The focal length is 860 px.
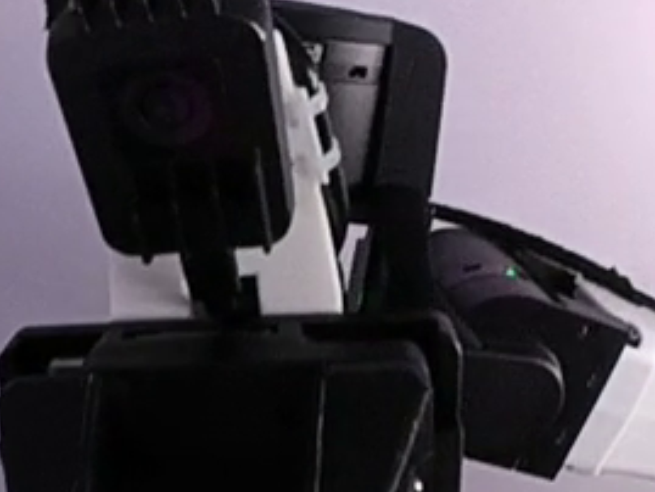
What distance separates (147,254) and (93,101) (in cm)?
3.2

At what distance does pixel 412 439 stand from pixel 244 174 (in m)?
0.053

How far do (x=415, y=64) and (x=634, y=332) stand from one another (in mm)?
107

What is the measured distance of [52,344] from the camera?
0.180m

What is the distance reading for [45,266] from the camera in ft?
1.918

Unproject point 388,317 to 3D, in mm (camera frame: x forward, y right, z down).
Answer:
(184, 13, 15)

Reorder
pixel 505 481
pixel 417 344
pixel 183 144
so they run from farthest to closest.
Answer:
1. pixel 505 481
2. pixel 417 344
3. pixel 183 144

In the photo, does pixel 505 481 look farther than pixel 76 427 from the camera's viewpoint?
Yes

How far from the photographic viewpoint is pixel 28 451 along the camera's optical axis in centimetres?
14.5

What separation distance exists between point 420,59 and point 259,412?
0.421 feet

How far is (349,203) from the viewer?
0.246m

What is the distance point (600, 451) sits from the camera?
0.272 m

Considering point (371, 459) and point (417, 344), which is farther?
point (417, 344)

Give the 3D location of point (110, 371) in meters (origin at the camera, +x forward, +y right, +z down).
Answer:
(0.156, -0.040, 0.023)

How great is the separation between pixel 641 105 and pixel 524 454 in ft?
1.211

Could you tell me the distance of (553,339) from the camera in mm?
248

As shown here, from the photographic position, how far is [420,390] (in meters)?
0.152

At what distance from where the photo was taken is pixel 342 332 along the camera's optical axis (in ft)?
0.583

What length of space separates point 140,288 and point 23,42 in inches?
17.16

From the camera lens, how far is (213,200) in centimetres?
14.2

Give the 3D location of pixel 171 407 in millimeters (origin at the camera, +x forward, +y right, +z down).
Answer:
(154, -28, 30)

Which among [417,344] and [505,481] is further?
[505,481]

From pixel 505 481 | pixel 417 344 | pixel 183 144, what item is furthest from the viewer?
pixel 505 481
